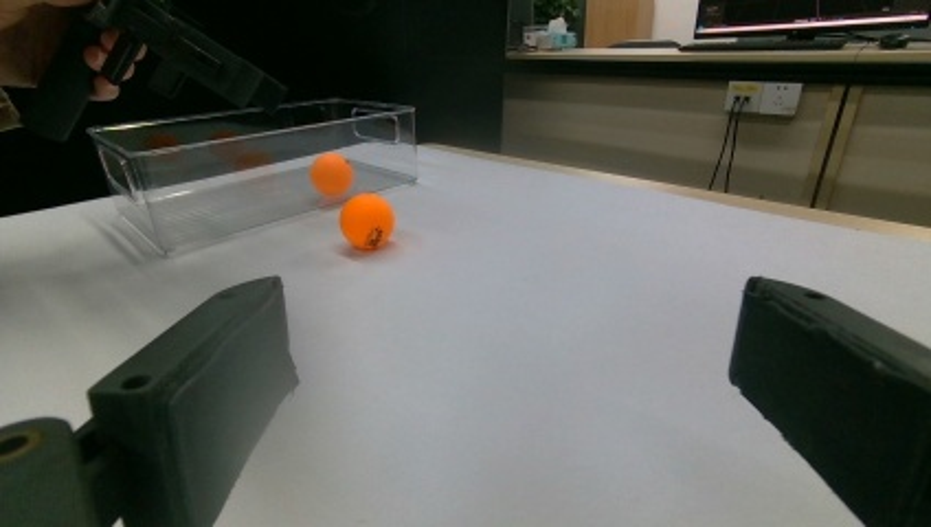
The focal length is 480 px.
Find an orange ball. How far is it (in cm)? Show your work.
Position in the image: (367, 214)
Edge pixels: (367, 194), (367, 249)
Apparent span = 249 − 194 = 55 px
Real span ≈ 3.9 cm
Distance from the camera = focal length × real span / apparent span = 480 × 3.9 / 55 = 34.0 cm
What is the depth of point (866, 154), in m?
1.191
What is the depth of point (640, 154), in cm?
158.0
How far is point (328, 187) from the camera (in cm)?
43.5
